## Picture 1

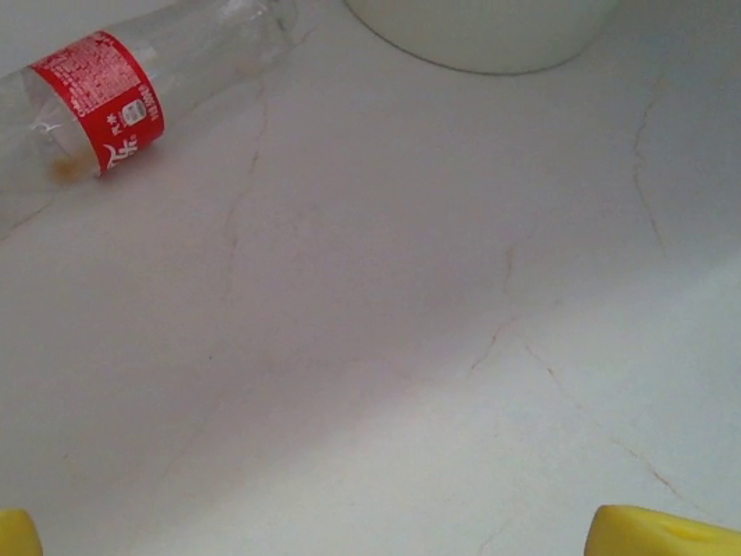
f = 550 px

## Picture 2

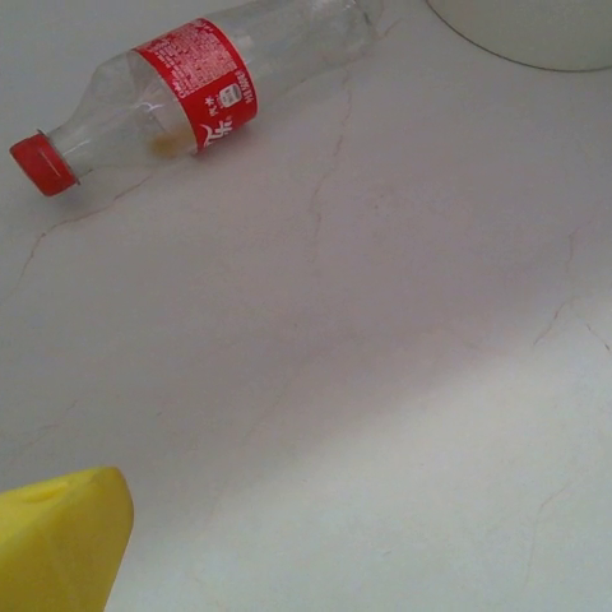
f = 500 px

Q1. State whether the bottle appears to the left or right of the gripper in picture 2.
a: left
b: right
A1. a

